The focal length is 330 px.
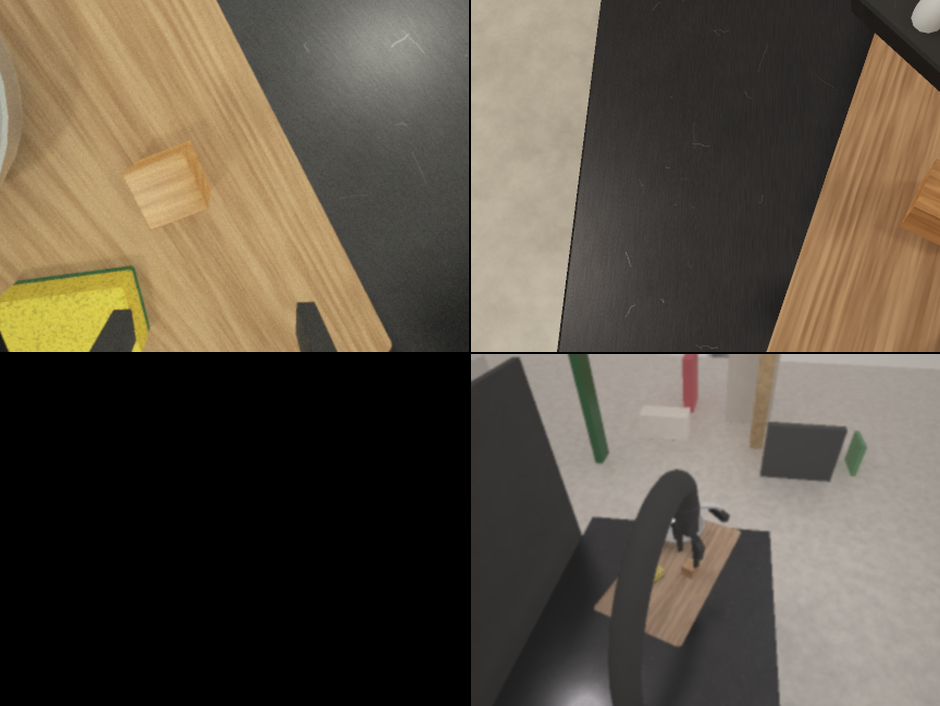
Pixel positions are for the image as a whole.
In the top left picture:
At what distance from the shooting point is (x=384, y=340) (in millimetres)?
307

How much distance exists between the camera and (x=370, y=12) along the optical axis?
230mm

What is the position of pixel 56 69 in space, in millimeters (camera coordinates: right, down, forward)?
(-126, -76, 237)

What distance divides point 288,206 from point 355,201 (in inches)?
2.21

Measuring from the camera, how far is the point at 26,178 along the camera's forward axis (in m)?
0.259

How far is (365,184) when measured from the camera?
26.4cm

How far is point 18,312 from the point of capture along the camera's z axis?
25.2 cm

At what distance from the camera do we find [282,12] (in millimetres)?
229

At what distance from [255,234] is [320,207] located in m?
0.059

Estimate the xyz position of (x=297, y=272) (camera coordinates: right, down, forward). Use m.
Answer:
(0.056, 0.085, 0.285)

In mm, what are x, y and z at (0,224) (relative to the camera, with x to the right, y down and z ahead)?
(-190, 40, 269)

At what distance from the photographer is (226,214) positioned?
0.884 feet

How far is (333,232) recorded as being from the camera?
27.5cm

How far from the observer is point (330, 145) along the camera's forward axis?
0.837 feet

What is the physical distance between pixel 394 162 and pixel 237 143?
0.126m

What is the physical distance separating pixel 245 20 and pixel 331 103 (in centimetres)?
8.6

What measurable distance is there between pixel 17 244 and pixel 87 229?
61 mm

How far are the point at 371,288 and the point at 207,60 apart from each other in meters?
0.239
